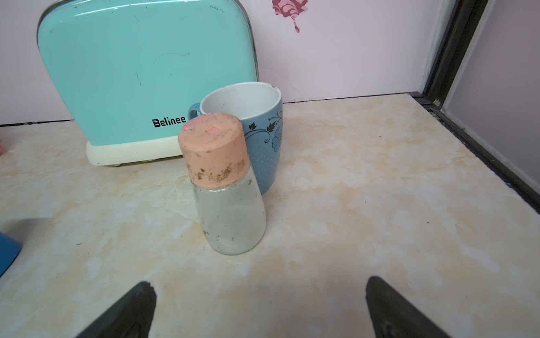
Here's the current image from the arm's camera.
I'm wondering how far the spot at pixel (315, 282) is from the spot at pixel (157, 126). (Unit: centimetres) About 26.2 cm
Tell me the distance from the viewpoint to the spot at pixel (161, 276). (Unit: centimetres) About 20.1 cm
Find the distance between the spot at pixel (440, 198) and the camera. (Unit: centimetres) About 24.4 cm
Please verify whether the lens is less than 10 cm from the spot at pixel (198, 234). No
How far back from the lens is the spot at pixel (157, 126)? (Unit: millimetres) About 293 mm
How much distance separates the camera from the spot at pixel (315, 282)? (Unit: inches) About 7.4 in
